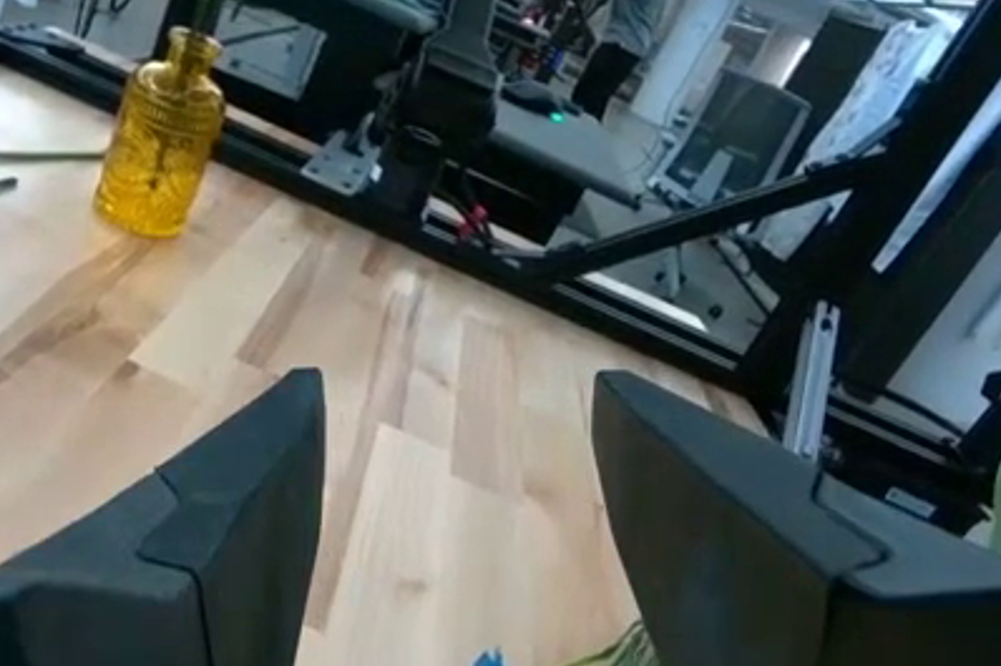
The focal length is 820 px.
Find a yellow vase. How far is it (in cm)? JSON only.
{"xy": [172, 104], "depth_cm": 50.1}
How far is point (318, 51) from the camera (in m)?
1.033
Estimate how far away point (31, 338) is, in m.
0.384
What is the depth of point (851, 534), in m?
0.063
